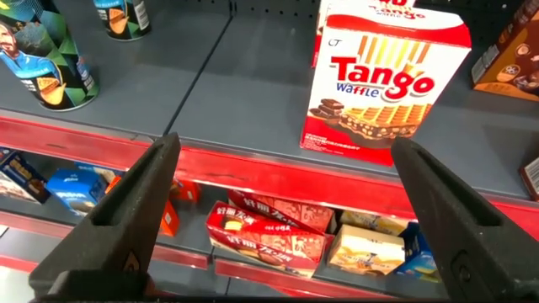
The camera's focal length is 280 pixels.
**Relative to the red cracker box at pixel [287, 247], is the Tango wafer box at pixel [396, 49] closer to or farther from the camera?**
closer

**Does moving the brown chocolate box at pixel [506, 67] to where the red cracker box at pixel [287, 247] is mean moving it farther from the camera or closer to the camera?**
farther

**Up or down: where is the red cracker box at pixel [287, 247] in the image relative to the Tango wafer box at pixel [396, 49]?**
down

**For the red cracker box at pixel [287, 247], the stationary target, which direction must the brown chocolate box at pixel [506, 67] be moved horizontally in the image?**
left

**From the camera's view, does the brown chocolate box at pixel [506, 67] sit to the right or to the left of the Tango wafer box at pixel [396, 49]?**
right

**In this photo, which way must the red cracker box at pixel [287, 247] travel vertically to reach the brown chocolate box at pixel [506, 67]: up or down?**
up

